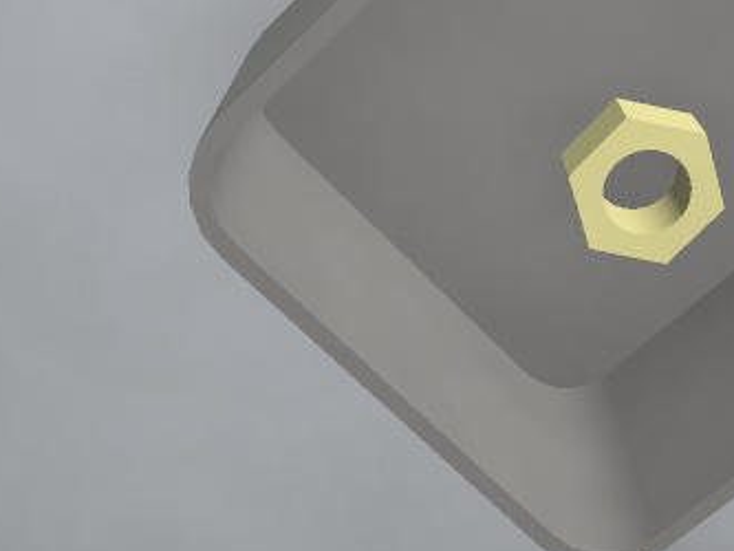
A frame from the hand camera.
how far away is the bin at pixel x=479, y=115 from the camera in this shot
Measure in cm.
~29.2 centimeters
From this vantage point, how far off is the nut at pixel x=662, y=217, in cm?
~29.0 centimeters
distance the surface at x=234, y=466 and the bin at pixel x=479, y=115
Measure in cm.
~11.6 centimeters
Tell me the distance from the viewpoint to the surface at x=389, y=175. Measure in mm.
~299 millimeters
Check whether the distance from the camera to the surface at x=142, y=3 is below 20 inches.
yes
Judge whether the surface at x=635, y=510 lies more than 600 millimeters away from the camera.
no
